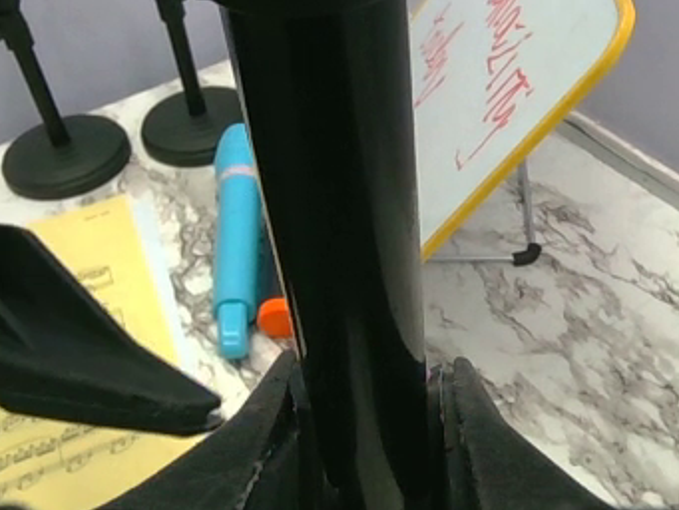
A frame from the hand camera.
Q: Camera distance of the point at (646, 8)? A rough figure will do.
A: 59cm
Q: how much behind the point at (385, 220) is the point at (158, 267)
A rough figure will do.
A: 53cm
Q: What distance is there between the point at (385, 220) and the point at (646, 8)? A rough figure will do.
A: 59cm
